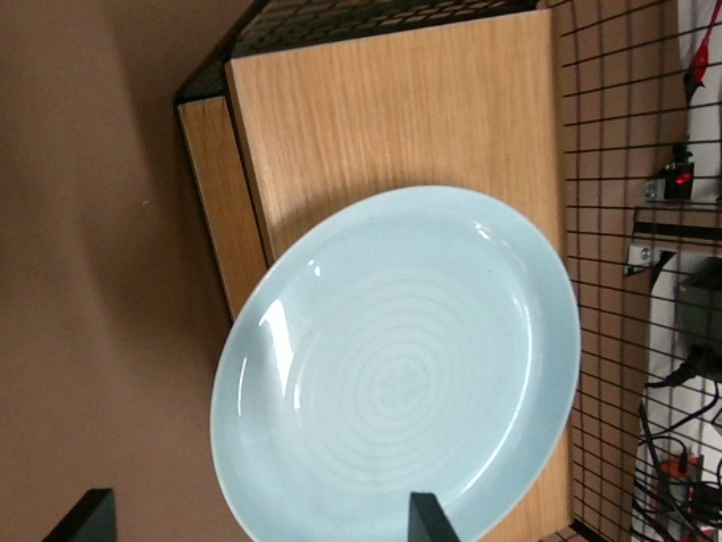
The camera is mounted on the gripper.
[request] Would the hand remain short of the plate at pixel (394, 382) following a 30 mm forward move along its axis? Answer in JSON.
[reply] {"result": true}
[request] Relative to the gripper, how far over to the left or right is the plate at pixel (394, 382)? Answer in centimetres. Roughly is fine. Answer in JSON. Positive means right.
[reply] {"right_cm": 5}
